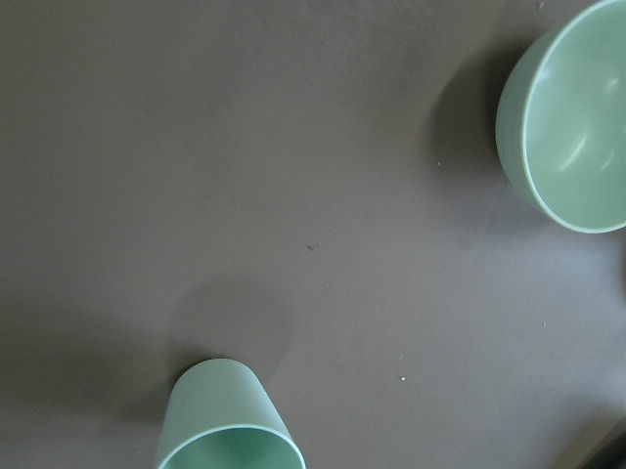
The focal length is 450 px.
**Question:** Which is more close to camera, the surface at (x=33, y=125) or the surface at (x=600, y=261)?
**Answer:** surface at (x=33, y=125)

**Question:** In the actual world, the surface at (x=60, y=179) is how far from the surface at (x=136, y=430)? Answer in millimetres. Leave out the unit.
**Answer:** 163

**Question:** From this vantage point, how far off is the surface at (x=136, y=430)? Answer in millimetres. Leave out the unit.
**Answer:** 288

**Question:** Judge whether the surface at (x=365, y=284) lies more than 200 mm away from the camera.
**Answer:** yes

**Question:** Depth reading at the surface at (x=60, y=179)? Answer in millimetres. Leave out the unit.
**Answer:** 240

